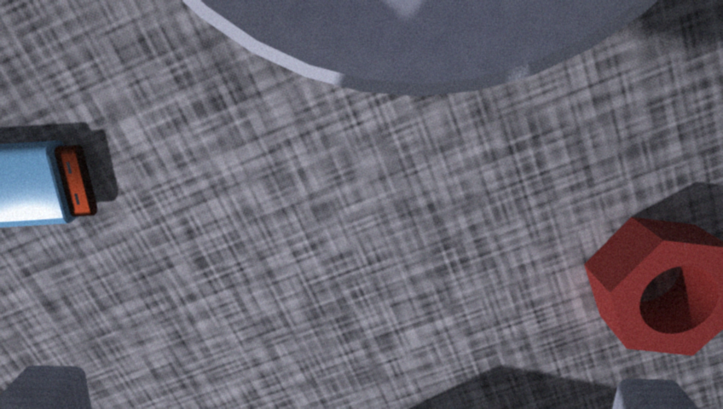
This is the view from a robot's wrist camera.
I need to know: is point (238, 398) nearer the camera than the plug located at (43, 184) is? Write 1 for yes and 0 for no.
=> 0
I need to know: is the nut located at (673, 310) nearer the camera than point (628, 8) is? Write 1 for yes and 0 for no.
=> 0
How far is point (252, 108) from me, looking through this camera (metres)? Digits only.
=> 0.165
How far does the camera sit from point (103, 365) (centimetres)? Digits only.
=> 19.7
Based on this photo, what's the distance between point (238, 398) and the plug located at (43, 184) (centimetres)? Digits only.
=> 10.3
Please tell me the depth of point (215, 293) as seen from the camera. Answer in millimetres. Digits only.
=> 186
